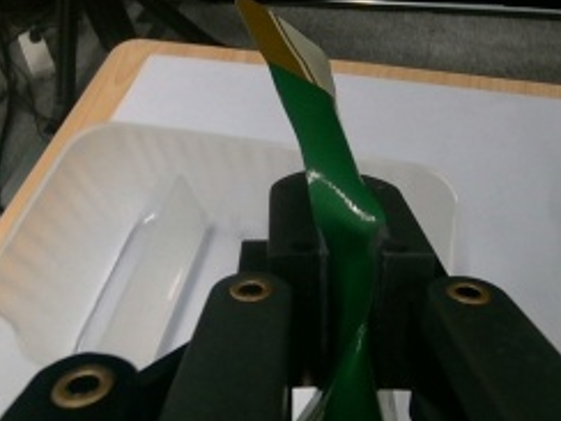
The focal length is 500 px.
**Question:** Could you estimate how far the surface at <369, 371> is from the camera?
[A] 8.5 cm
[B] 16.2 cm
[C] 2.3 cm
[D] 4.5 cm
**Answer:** A

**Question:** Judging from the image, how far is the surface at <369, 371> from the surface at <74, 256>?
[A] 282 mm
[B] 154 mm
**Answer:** A

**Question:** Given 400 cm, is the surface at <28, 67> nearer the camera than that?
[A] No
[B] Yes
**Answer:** B

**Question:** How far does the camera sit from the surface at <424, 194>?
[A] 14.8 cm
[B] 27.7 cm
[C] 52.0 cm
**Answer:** B

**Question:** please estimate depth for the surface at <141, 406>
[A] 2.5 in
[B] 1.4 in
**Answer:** A

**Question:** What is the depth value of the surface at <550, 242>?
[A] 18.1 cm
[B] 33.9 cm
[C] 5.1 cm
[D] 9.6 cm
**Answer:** B

